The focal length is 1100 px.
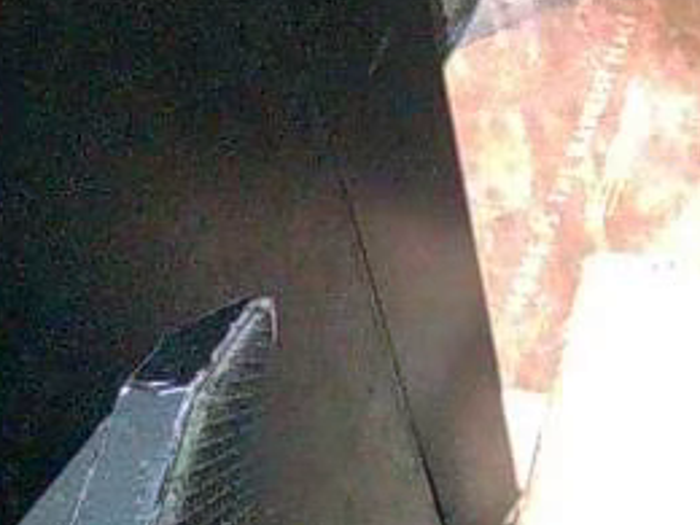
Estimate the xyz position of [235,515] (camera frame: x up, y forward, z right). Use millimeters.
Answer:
(-22, 99, -10)

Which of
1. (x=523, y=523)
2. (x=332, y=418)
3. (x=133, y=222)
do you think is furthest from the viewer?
(x=523, y=523)

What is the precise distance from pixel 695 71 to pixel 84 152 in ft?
3.01

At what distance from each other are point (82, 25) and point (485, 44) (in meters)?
0.95

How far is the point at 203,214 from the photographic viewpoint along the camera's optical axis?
0.877 ft

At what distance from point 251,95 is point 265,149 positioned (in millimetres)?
17

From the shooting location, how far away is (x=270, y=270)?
0.30 metres

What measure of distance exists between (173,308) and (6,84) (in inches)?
3.07

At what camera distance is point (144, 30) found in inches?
9.19

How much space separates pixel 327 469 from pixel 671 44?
832mm

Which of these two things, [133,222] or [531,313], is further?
[531,313]

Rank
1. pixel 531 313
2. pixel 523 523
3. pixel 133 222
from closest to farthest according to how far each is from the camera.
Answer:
1. pixel 133 222
2. pixel 523 523
3. pixel 531 313

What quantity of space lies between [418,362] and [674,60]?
0.71 meters

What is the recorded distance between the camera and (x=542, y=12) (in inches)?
45.33

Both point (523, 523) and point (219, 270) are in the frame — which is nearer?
point (219, 270)

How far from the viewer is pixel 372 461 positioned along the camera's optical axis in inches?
15.75

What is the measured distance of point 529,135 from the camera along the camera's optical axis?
3.350 ft

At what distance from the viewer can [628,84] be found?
3.412 feet

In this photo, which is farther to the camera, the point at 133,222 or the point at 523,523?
the point at 523,523

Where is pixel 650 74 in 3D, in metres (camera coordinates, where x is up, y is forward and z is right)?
(0.183, 1.046, 0.292)

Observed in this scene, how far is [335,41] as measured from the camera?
1.090 ft

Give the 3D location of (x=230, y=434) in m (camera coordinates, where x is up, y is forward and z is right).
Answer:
(-0.015, 0.098, -0.011)

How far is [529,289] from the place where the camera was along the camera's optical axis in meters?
0.90
